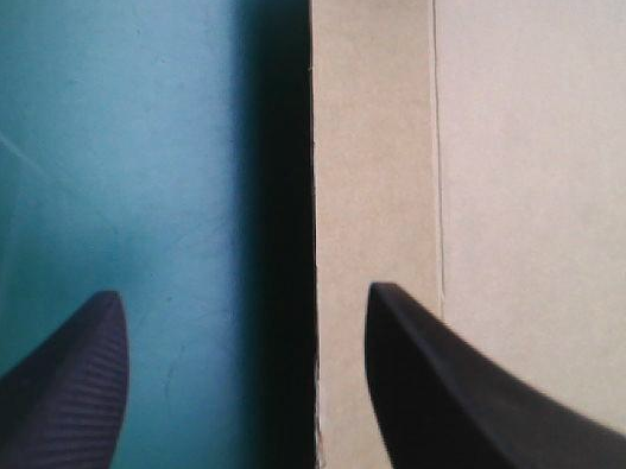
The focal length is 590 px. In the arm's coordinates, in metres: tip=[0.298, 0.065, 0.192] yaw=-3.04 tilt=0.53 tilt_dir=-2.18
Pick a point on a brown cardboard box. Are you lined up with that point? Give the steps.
Brown cardboard box: pixel (468, 77)
Where the gripper would land: (136, 267)
Gap right in the image ~ 0.171 m
Gap up in the image ~ 0.084 m
Image right, in the arm's axes = (cos(yaw), sin(yaw)) = (cos(-3.04), sin(-3.04)) = (-0.995, -0.101)
Image up, in the arm's axes = (-sin(yaw), cos(yaw)) = (0.101, -0.995)
Move = gap right * image right + gap up * image up = 0.171 * (-0.995, -0.101) + 0.084 * (0.101, -0.995) = (-0.162, -0.101) m
Target = tip + move = (0.298, 0.065) + (-0.162, -0.101) = (0.136, -0.036) m
Distance to move = sqrt((-0.162)**2 + (-0.101)**2) = 0.191 m
Lined up (within 0.02 m)? 0.191 >= 0.02, so no
